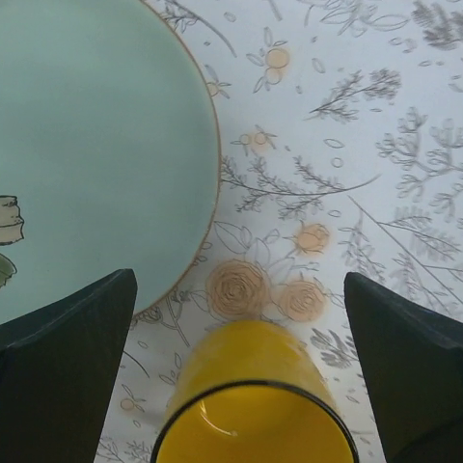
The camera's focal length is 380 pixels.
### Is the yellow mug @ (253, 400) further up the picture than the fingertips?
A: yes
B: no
B

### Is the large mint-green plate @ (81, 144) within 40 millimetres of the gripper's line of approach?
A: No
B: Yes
A

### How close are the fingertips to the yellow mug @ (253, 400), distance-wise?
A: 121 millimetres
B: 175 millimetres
A

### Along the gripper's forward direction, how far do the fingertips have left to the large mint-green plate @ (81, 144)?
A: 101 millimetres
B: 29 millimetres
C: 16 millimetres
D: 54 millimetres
A

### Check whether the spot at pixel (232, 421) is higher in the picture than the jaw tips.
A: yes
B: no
B

